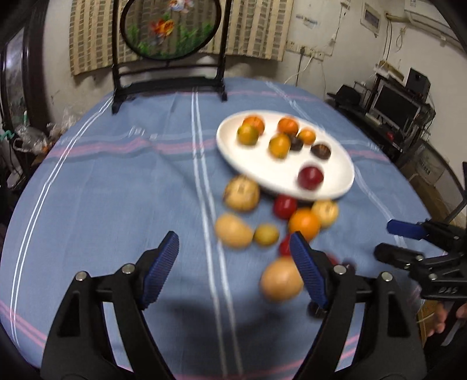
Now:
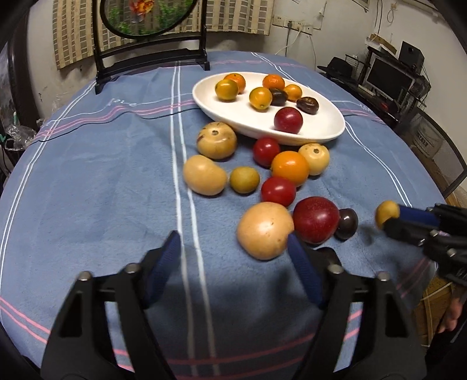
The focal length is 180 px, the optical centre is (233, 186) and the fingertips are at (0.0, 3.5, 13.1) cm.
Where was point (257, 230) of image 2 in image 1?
[278, 283]
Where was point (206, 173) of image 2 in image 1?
[235, 233]
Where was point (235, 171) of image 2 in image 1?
[259, 229]
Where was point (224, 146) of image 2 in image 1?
[249, 204]
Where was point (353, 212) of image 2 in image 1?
[353, 261]
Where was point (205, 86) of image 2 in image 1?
[227, 128]
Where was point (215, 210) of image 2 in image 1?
[241, 263]
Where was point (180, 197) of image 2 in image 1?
[210, 249]
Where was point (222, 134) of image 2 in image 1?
[248, 193]
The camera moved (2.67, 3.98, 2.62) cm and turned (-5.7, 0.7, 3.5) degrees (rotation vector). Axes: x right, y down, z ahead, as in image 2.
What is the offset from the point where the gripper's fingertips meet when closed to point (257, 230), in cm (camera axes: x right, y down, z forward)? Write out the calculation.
In image 1: (278, 283)
Lens distortion: too large to triangulate
Depth ≈ 12.1 cm
Right of the camera ≈ 1.7 cm
Down from the camera ≈ 3.1 cm
From the fingertips = (right, down, depth) - fingertips = (1.7, 3.1, 12.1) - (0.0, 3.5, 13.1) = (1.7, -0.4, -1.0) cm
Is that point where the fingertips would close? yes
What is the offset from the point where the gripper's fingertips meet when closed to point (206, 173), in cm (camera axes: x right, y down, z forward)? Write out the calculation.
In image 1: (235, 233)
Lens distortion: small
Corrected for the turn = (235, 233) rotated by (5.7, -0.7, -3.5) degrees = (235, 214)
Shift in y = 214 - 173 = 41 px
Pixels from centre = 214 - 186 = 28 px
Depth = (focal length · move down - pixels from centre · move ahead) / shift = (180 · 3.98 - 28 · 2.62) / 41 = (716.4 - 73.36) / 41 = 643.04 / 41 = 15.7 cm
Right of the camera = (x - centre x) · depth / focal length = (206 - 233) · 15.7 / 180 = -2.4 cm
Down from the camera = (y - centre y) · depth / focal length = (173 - 186) · 15.7 / 180 = -1.1 cm
From the fingertips = (right, down, depth) - fingertips = (-2.4, -1.1, 15.7) - (0.0, 3.5, 13.1) = (-2.4, -4.6, 2.6) cm
Is that point where the fingertips would close? no
